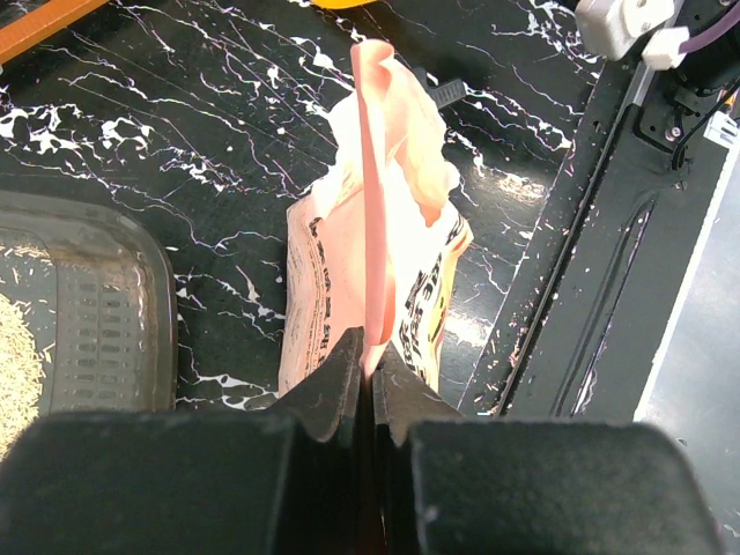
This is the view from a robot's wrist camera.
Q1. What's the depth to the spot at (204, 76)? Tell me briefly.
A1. Roughly 40.7 cm from the viewpoint.

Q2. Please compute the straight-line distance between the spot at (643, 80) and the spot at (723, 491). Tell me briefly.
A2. Close to 56.2 cm.

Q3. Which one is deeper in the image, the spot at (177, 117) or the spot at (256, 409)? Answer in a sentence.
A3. The spot at (177, 117), it's more distant.

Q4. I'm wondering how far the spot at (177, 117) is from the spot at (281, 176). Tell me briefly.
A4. Roughly 10.6 cm.

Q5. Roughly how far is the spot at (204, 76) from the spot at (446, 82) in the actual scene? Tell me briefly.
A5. About 22.7 cm.

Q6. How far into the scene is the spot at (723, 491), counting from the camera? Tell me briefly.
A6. Roughly 3.1 cm.

